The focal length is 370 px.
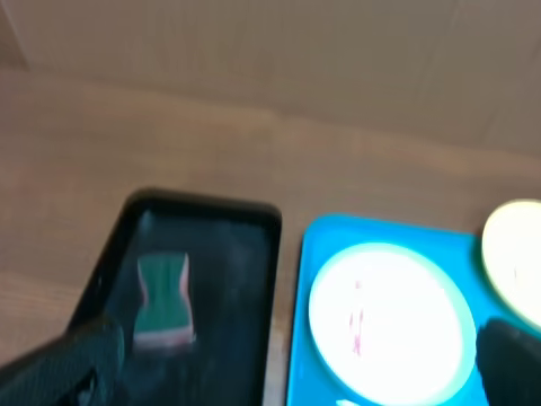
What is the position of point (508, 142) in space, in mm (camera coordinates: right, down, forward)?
(430, -109, 623)

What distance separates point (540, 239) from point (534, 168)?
19.5 centimetres

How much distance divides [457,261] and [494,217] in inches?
3.14

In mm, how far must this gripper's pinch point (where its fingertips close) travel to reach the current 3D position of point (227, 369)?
306

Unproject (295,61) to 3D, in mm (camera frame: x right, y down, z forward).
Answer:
(41, -225, 581)

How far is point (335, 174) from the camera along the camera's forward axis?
1.835 ft

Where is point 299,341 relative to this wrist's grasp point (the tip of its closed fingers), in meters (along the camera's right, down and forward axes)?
(0.024, 0.113, 0.292)

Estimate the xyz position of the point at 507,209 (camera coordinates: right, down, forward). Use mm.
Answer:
(329, 9, 478)

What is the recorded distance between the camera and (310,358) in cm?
37.8

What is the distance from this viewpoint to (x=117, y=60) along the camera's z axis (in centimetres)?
63.5

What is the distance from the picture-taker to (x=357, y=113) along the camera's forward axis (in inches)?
24.86

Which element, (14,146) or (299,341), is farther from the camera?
(14,146)

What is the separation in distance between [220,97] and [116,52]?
180 millimetres

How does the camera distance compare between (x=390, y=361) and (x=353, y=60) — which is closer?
(x=390, y=361)

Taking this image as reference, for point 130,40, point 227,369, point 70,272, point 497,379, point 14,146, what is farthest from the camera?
point 130,40

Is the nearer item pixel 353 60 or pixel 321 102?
pixel 353 60

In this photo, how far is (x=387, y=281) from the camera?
1.442 ft

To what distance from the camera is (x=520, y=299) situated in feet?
1.40

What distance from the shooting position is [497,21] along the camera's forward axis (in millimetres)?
487

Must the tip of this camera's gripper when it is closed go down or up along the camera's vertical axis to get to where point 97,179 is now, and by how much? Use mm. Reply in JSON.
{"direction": "up", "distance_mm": 65}

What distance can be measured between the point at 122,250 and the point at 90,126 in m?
0.25

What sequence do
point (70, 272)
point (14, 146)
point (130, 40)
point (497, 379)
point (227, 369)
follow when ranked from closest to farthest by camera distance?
point (497, 379)
point (227, 369)
point (70, 272)
point (14, 146)
point (130, 40)

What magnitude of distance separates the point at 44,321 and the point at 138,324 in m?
0.10

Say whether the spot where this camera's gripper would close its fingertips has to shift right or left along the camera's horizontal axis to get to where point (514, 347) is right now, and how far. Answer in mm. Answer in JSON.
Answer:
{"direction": "right", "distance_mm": 46}

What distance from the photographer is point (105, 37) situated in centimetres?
60.7

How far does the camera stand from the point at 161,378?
357mm
